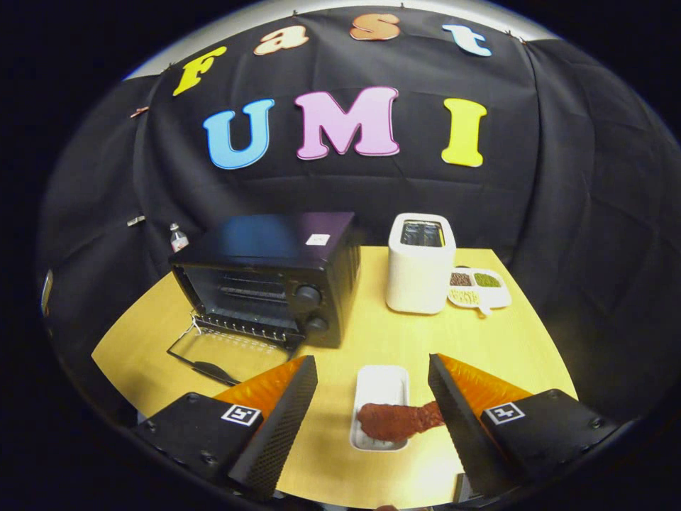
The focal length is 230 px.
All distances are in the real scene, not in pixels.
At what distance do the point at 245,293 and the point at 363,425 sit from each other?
15.59 inches

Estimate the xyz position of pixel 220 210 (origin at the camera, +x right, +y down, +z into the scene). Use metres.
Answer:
(-0.513, -0.220, 0.880)

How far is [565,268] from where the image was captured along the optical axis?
595mm

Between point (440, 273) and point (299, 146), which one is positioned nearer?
point (440, 273)

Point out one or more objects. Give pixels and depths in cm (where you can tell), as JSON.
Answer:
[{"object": "white rectangular tray", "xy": [379, 386], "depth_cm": 27.1}, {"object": "wire rack", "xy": [245, 328]}, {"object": "yellow worktop", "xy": [514, 340], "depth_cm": 30.5}]

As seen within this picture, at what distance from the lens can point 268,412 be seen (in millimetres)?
72

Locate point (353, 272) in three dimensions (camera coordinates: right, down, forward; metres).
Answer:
(0.026, 0.040, 0.464)

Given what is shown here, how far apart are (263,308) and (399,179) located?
621 mm

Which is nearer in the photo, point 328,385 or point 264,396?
point 264,396

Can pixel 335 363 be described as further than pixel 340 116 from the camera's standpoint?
No

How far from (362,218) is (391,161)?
0.838ft

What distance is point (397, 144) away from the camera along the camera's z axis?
67.4 centimetres

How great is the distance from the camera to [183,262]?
1.181 feet

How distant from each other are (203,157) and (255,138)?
0.863ft

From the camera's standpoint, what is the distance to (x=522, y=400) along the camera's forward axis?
2.03 inches

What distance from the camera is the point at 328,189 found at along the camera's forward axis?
2.611 feet

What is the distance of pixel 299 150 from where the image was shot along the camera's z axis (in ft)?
2.414

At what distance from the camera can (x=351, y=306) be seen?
0.435 meters
